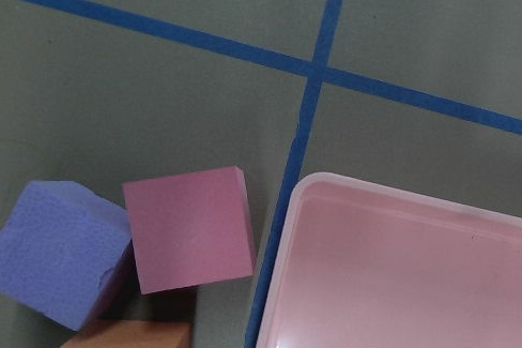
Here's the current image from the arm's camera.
If the magenta cube at (190, 221) stays put and the purple cube at (57, 258) is nudged so they separate, which way is the purple cube at (57, 258) nudged, right or left, as the camera sees it?
(a) left
(b) right
a
Suppose the picture is mirrored left-to-right. Is the magenta cube at (190, 221) then to the left or right of the purple cube at (57, 258)?
(a) right
(b) left
b
